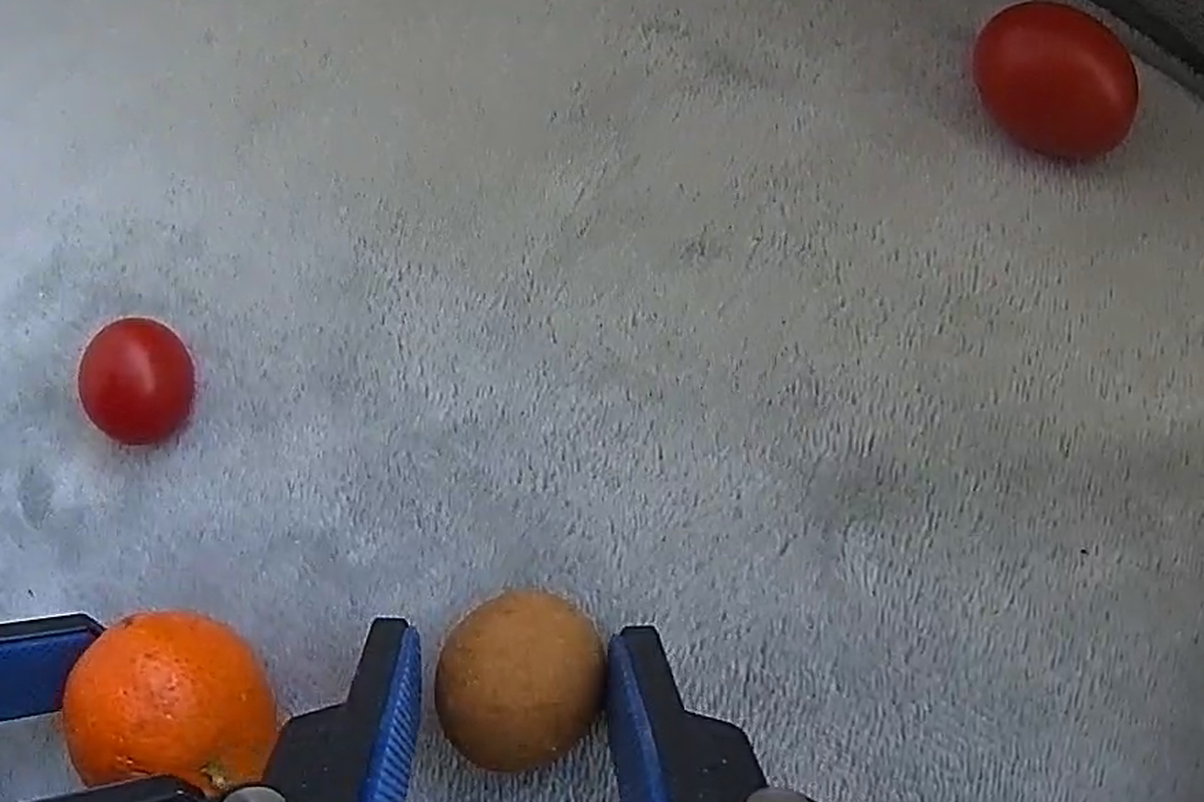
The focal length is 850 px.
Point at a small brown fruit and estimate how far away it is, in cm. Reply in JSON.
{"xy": [524, 661], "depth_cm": 11.4}
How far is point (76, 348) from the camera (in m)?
0.177
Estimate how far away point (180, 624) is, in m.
0.127
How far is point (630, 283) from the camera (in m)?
0.147
